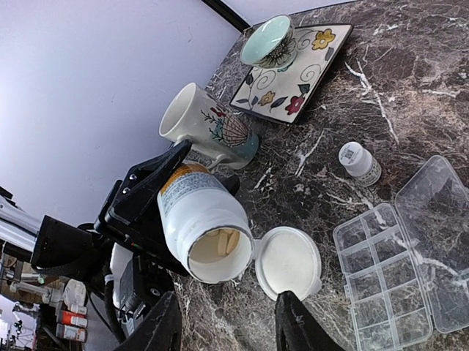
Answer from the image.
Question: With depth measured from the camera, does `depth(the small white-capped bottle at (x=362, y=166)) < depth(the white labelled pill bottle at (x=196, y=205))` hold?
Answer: No

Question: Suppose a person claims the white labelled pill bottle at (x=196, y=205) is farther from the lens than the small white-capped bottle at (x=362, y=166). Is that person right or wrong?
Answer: Wrong

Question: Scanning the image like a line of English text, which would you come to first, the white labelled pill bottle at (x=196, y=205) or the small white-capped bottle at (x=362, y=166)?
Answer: The white labelled pill bottle

